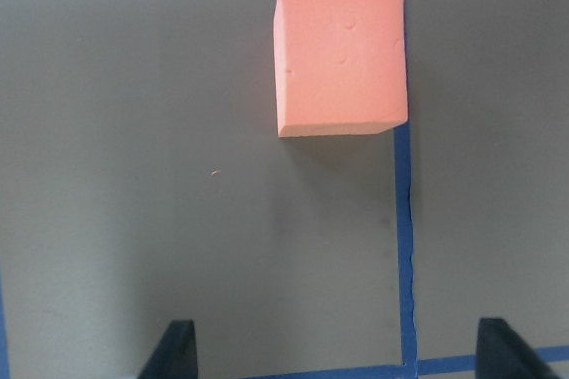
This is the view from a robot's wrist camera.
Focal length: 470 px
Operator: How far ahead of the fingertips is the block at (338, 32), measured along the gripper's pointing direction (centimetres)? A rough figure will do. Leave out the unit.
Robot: 8
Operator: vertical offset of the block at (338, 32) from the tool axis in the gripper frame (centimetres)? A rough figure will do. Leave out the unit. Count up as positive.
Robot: 11
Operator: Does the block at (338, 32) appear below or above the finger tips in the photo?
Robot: above
